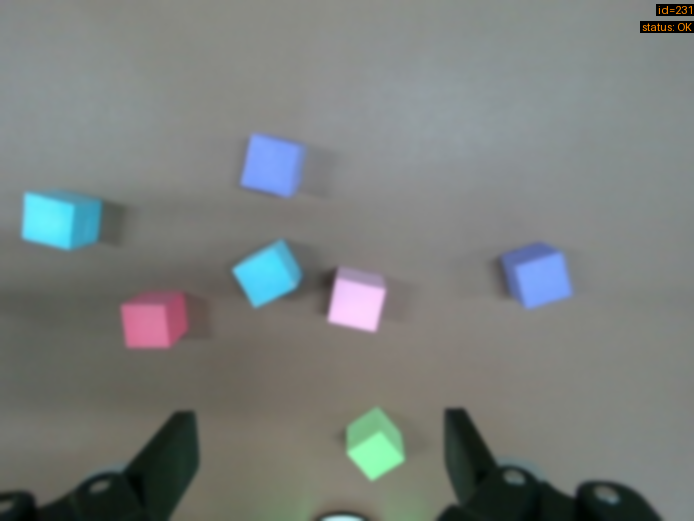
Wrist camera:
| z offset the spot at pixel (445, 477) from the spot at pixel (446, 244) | 9 centimeters |
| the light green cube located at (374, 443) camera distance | 59 centimeters |
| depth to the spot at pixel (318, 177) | 55 centimeters |
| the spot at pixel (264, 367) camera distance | 62 centimeters |
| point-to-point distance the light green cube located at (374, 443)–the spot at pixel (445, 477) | 16 centimeters |
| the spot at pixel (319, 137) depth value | 54 centimeters |
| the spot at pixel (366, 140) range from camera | 53 centimeters |
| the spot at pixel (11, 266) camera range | 59 centimeters |
